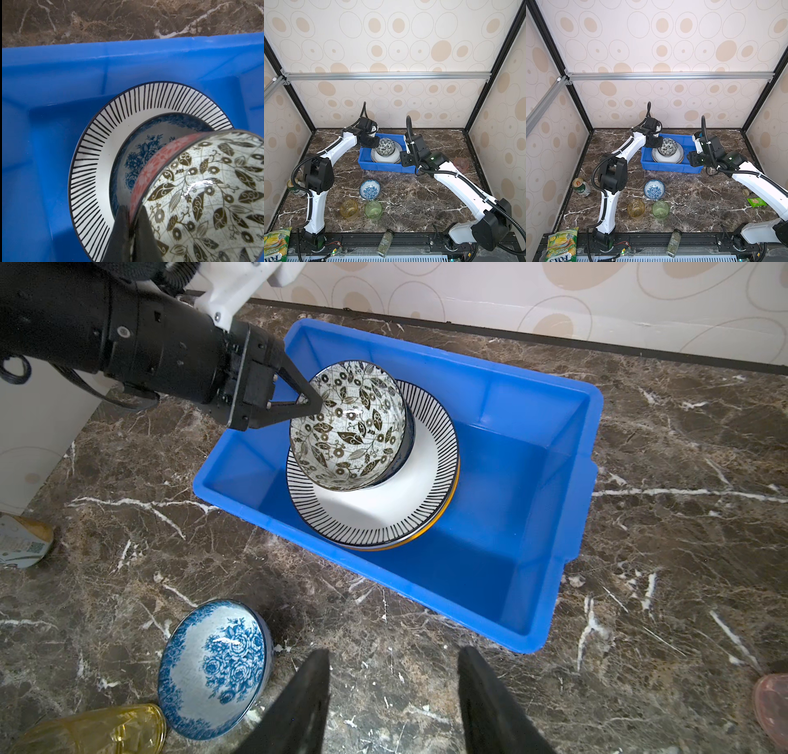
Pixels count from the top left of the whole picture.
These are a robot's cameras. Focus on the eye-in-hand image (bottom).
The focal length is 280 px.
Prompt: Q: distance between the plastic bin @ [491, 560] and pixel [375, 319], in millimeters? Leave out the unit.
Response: 416

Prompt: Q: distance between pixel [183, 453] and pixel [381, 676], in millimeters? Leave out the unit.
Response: 427

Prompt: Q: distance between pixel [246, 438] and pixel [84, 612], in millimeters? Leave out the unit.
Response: 327

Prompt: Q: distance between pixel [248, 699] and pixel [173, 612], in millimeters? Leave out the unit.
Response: 161

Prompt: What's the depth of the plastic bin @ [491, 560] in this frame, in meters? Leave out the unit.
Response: 0.317

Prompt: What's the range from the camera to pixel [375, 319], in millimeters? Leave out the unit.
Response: 473

